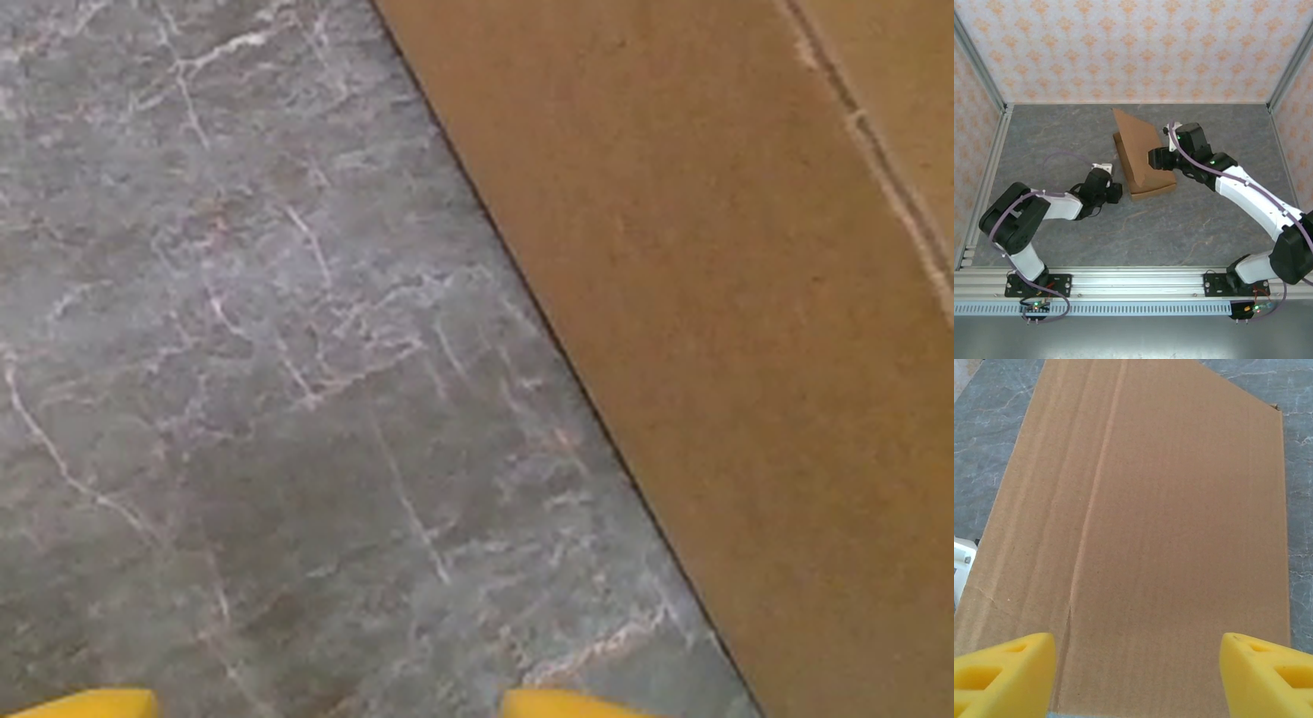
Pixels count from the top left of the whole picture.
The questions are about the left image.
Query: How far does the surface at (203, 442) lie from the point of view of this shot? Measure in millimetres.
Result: Close to 106 millimetres.
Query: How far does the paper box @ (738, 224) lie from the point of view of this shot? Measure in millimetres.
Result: Close to 92 millimetres.
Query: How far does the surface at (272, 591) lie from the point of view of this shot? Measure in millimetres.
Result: Close to 106 millimetres.
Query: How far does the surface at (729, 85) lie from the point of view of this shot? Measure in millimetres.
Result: Close to 86 millimetres.
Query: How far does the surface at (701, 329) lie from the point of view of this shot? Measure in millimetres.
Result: Close to 102 millimetres.
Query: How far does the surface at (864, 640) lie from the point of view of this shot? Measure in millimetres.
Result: Close to 103 millimetres.
